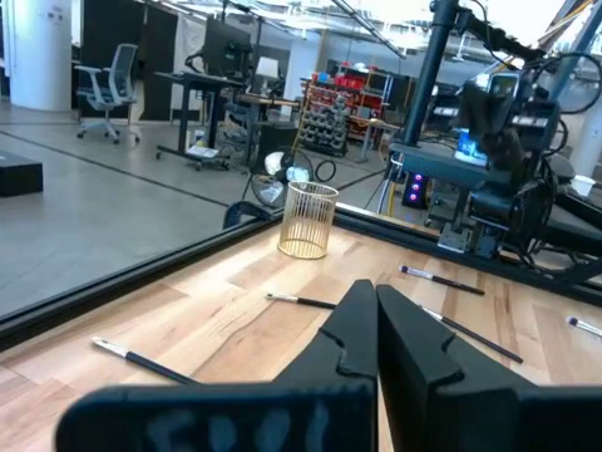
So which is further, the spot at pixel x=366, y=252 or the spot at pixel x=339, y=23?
the spot at pixel x=339, y=23
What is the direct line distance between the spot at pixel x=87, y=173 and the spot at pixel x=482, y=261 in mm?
2674 mm
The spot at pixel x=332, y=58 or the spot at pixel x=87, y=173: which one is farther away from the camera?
the spot at pixel x=332, y=58
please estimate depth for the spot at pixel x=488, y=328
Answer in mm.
381 mm
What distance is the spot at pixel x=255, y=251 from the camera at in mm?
458 mm
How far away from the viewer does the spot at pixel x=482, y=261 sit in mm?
527 mm
